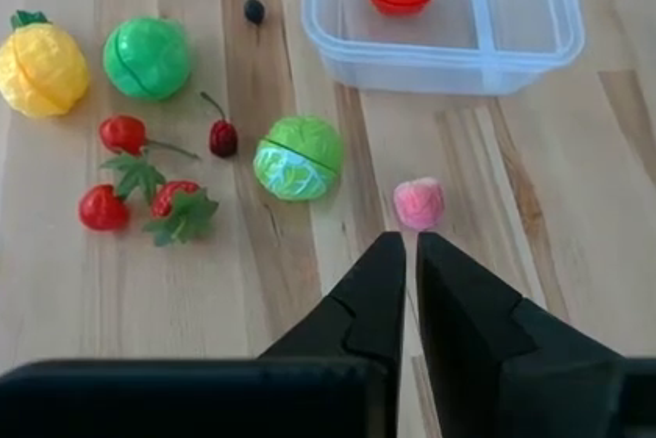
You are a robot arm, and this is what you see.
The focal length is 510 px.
(1) If the yellow fruit at x=41, y=64 should be pushed toward the plain green ball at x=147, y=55, do the fingers go on its left or right side in the camera image?
Solution: Left.
(2) Suppose I flip the picture like a mirror. Where does the yellow fruit at x=41, y=64 land relative to the plain green ball: right or left?
Solution: Right.
(3) If the photo were rotated 180 degrees, which side would the round red fruit at x=103, y=211 end up on, left or right?
Solution: Right.
